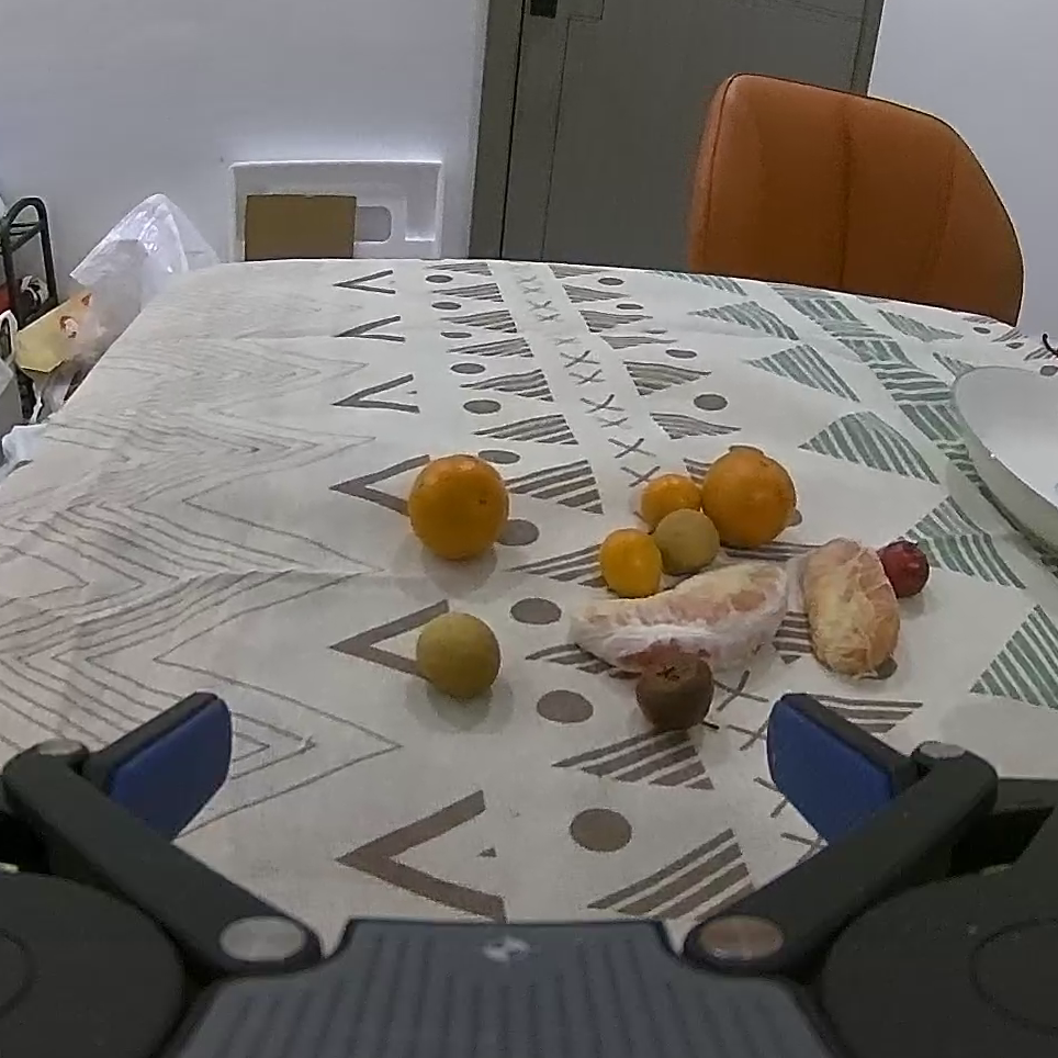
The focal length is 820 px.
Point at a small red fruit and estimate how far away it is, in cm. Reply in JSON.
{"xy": [905, 563], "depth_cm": 31.8}
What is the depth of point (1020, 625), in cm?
31.1
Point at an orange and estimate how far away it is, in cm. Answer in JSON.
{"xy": [460, 494], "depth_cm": 30.7}
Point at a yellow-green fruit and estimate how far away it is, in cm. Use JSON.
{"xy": [454, 648], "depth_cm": 25.8}
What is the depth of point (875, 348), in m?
0.535
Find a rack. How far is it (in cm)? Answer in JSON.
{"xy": [21, 232], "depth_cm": 154.4}
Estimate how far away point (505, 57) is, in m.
1.555
